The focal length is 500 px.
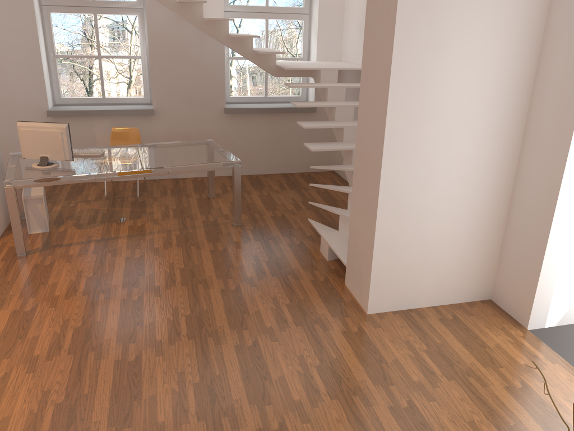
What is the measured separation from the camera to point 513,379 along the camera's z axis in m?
3.23

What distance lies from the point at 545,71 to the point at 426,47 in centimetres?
90

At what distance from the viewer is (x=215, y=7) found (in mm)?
6496

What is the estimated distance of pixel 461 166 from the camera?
12.0ft

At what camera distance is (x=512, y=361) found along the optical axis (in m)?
3.41

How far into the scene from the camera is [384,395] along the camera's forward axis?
306 centimetres

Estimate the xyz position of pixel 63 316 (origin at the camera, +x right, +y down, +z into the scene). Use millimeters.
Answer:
(-1702, 769, 3779)

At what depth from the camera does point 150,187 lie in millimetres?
6762

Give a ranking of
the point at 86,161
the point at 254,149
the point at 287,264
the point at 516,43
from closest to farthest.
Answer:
the point at 516,43 → the point at 287,264 → the point at 86,161 → the point at 254,149

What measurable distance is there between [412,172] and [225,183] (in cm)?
386

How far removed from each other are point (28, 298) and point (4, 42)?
369cm

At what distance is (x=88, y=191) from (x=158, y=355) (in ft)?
12.6

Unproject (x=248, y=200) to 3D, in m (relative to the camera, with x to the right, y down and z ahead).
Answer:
(-0.49, -0.20, 6.37)

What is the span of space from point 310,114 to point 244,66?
225 cm

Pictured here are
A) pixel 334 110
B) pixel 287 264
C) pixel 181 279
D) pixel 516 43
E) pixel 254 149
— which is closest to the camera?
pixel 516 43

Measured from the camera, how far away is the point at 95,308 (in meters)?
3.89

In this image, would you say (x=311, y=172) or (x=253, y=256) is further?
(x=311, y=172)

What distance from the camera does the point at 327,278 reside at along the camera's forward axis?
4.47 m

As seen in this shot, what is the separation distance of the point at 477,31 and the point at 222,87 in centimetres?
421

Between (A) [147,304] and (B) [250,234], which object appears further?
(B) [250,234]

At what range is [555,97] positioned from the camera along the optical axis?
337cm

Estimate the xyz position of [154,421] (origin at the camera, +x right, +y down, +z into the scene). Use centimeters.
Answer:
(-75, 116, 282)
